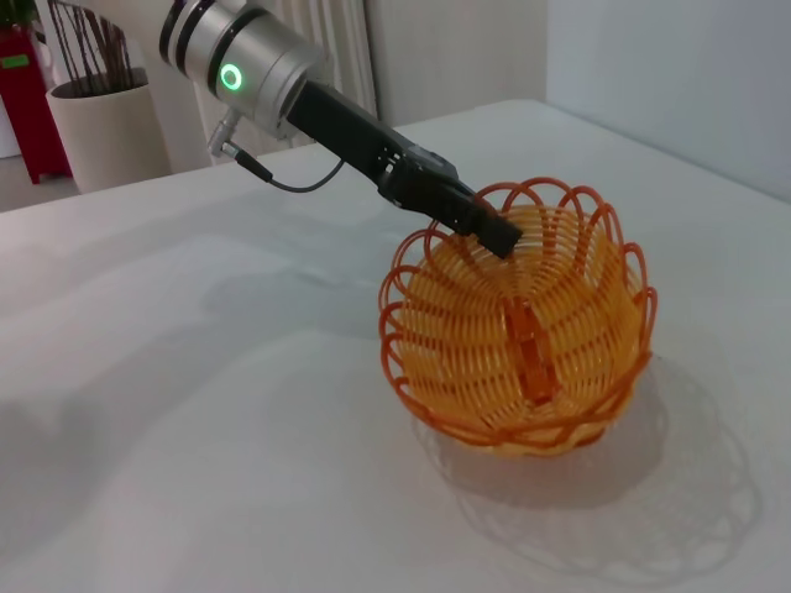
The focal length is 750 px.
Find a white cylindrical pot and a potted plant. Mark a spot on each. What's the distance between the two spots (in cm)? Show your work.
White cylindrical pot: pixel (111, 132), depth ≈ 196.4 cm
Potted plant: pixel (103, 110), depth ≈ 193.0 cm
Difference in the image plane ≈ 5.0 cm
Depth difference = 196.4 − 193.0 = 3.4 cm
Distance = √(difference in the image plane² + depth difference²) = √(5.0² + 3.4²) = 6.0 cm
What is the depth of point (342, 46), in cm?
223.9
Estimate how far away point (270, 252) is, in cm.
58.7
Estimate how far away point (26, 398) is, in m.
0.448
